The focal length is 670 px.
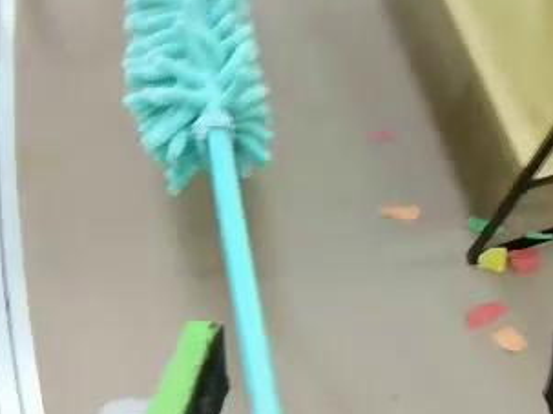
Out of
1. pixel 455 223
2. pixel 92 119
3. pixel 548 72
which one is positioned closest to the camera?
pixel 548 72

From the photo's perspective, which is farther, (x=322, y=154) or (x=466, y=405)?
(x=322, y=154)

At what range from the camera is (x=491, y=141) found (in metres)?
0.600

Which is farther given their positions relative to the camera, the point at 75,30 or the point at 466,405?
the point at 75,30

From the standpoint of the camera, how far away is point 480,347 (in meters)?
0.523

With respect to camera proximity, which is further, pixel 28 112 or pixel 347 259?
pixel 28 112

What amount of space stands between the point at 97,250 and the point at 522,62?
0.413 m

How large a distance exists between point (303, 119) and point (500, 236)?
22.0cm

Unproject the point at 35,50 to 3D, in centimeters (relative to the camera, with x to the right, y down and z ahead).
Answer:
(-28.9, -18.0, 74.3)

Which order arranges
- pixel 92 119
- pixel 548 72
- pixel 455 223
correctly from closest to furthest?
1. pixel 548 72
2. pixel 455 223
3. pixel 92 119

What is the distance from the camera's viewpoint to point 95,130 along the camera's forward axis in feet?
2.229

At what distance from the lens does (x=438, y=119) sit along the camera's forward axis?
620 mm

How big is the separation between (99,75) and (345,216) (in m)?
0.321

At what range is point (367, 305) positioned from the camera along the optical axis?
55.5 cm

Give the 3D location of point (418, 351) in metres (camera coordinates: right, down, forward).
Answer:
(0.115, 0.120, 0.531)

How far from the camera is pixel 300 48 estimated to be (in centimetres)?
68.1

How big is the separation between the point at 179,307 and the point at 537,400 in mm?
312

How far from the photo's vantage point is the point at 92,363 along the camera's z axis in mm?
571

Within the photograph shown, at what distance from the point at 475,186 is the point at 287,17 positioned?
278mm

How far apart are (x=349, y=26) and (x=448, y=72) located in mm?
118

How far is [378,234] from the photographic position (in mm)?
581

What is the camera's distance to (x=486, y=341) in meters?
0.524

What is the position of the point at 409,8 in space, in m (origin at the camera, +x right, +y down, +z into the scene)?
(0.141, -0.213, 0.682)
